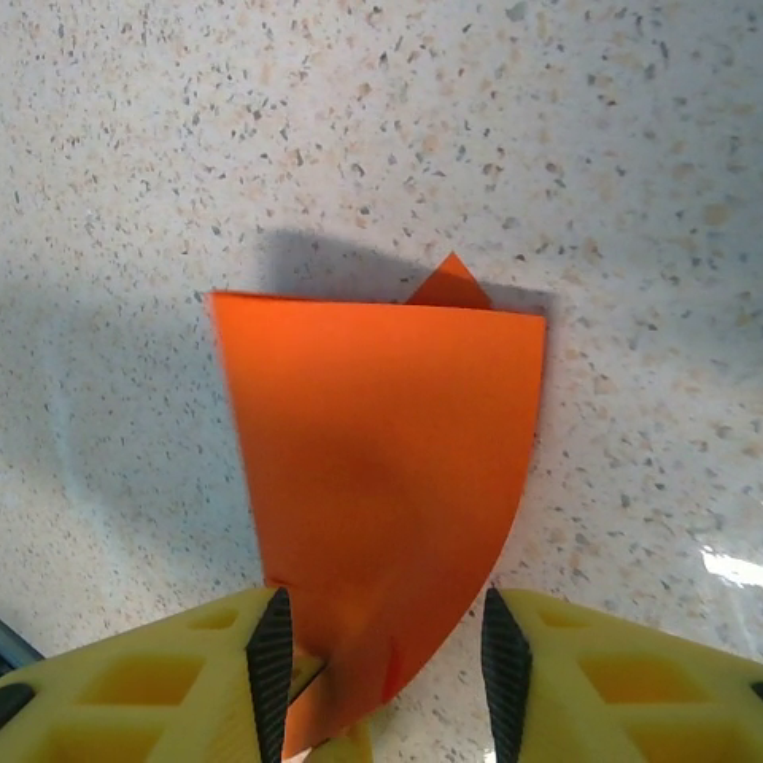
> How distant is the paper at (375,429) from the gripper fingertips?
86 mm
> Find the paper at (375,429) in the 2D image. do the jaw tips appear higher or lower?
lower
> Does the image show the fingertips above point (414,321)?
no
